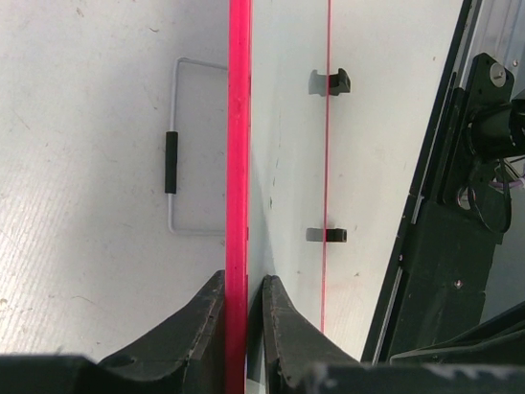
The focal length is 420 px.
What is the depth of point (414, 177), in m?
0.48
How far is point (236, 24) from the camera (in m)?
0.12
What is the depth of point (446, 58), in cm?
49.2
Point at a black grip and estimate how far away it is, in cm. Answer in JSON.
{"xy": [171, 136], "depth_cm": 35.7}
